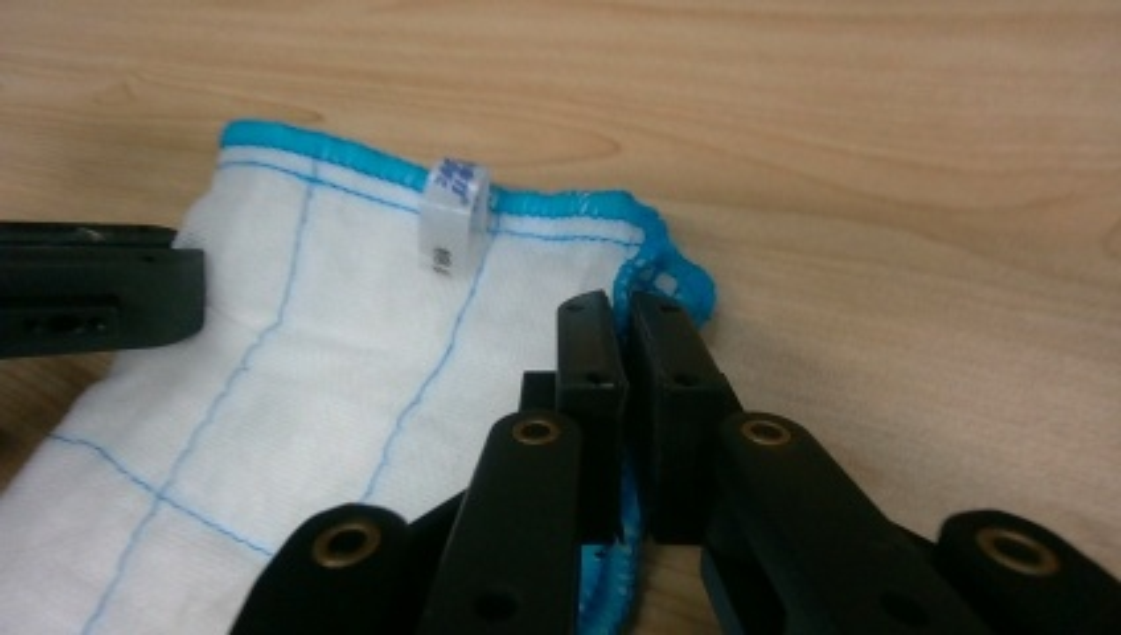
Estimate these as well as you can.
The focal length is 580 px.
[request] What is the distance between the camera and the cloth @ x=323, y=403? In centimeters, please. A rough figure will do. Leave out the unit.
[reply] 12
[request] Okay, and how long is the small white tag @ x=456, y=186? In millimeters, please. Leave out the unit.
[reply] 24
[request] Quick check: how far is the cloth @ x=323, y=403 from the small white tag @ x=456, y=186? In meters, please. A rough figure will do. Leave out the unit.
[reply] 0.05
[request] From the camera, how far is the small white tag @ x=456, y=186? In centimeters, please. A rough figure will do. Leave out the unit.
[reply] 11
